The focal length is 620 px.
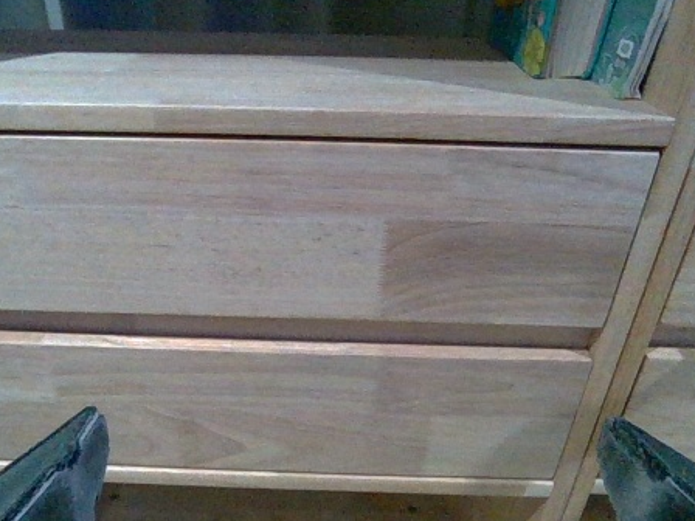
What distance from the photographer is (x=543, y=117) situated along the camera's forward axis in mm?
388

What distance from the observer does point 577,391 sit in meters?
0.488

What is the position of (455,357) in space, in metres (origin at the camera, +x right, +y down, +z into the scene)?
(0.080, 0.073, 0.468)

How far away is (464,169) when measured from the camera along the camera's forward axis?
1.309ft

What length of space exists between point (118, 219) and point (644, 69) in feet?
1.166

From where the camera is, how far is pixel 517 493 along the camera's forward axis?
54.3 centimetres

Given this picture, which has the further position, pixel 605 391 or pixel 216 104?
pixel 605 391

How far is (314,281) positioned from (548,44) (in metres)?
0.242

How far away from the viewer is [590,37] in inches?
18.52

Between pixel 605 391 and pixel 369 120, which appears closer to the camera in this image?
pixel 369 120

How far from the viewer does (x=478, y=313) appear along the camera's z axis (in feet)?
1.483

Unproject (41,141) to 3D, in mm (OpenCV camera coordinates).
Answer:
(-193, -75, 379)

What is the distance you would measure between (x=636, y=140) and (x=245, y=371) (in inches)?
12.05

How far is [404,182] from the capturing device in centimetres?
40.1

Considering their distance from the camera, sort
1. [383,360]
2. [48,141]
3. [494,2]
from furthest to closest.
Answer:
[494,2], [383,360], [48,141]

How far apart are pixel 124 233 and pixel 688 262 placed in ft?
1.258

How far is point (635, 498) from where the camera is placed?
0.305 ft

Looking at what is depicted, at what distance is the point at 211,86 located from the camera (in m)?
0.427

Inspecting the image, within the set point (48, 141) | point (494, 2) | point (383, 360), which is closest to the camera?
point (48, 141)

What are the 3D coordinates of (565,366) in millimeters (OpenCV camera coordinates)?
(164, 81, 476)

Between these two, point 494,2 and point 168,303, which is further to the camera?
point 494,2

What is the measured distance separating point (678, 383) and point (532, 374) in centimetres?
11.6
